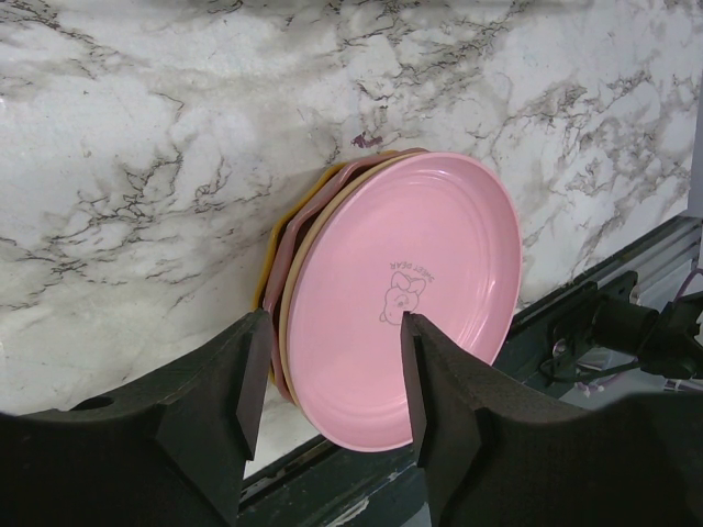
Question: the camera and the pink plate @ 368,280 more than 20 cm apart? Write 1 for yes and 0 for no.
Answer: 1

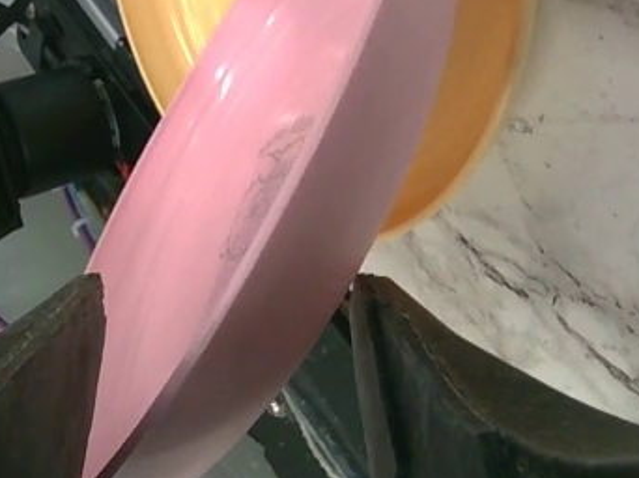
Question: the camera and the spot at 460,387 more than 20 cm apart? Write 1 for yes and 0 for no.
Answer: 0

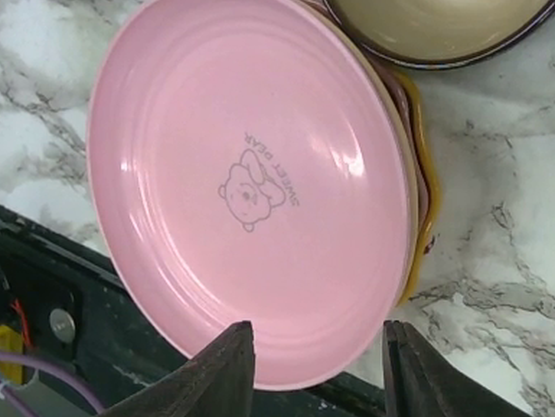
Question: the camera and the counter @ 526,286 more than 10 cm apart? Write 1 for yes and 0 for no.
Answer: 1

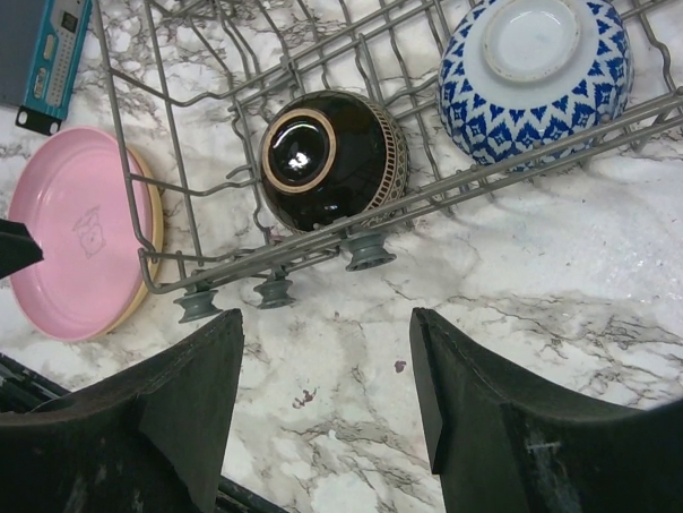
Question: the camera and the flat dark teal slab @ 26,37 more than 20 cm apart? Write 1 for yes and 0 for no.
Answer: 1

